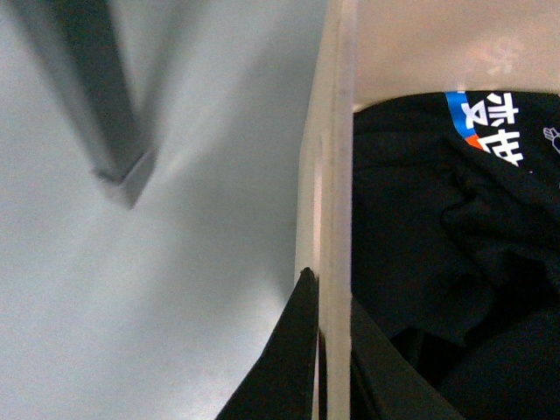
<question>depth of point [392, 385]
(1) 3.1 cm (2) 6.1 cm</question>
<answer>2</answer>
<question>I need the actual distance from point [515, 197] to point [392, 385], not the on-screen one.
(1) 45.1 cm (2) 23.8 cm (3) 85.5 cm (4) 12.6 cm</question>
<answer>2</answer>
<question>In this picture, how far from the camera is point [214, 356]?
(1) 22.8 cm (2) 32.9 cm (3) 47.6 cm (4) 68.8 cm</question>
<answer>2</answer>
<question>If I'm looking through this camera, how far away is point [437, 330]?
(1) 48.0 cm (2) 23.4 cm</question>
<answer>2</answer>
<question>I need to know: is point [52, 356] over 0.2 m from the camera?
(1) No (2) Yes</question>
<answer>2</answer>
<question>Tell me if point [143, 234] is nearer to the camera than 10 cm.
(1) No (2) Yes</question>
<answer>1</answer>
